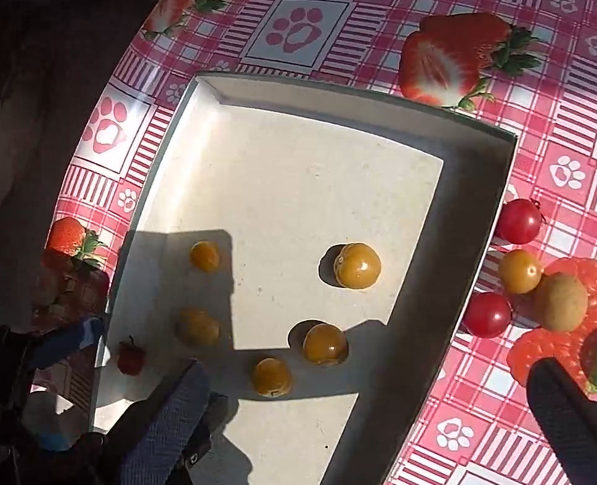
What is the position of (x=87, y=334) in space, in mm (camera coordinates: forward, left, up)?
(208, 136, -55)

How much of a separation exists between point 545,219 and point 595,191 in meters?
0.034

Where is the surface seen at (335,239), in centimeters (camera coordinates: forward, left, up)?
(20.7, -2.0, 0.2)

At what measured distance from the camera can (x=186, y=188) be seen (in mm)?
265

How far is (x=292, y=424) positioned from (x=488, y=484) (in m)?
0.115

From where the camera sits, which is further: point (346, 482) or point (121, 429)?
point (346, 482)

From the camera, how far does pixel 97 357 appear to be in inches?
9.73

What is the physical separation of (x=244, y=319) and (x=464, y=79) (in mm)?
193

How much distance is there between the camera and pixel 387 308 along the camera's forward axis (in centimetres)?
18.8

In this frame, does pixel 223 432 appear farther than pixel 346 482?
Yes

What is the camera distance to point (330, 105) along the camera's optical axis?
21.1 centimetres

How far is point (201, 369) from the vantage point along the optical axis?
10.9cm

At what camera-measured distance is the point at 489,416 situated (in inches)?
6.25

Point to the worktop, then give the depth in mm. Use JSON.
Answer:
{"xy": [540, 131], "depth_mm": 167}

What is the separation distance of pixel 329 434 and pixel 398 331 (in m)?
0.071

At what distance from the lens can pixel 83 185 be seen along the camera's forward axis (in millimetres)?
277

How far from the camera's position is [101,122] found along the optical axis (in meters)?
0.269
